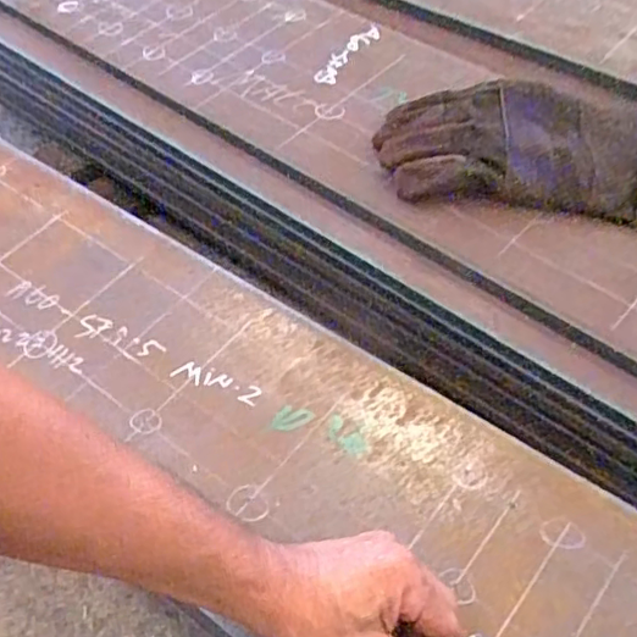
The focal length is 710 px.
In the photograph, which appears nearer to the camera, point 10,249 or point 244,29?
point 10,249

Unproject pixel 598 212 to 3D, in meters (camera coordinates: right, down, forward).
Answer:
(0.212, -0.079, 0.567)

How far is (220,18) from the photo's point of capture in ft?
2.521

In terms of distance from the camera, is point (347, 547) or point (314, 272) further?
point (314, 272)

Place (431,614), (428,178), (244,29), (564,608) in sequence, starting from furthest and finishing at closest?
(244,29) > (428,178) > (564,608) > (431,614)

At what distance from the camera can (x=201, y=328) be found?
0.548m

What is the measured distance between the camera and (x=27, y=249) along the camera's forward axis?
2.014 feet

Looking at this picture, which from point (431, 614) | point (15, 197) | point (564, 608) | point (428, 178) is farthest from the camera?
point (15, 197)

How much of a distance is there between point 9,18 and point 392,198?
51.7cm

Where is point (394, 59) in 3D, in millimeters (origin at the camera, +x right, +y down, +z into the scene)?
(71, -248, 715)

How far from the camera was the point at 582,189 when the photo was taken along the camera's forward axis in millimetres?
575

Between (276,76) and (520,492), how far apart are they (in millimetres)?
451

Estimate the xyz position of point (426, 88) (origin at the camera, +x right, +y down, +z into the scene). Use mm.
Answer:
(97, -209, 680)

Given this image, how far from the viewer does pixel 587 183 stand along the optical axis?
0.578m

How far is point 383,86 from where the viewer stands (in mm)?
685

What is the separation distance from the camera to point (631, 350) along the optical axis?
491mm

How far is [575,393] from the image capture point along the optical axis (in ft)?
1.650

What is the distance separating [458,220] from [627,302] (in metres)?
0.139

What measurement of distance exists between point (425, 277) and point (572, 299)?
0.107m

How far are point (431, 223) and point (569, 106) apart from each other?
164 mm

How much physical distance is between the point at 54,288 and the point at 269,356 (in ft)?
0.654

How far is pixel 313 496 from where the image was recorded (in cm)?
46.0

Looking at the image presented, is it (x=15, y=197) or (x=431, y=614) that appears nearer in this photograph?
(x=431, y=614)
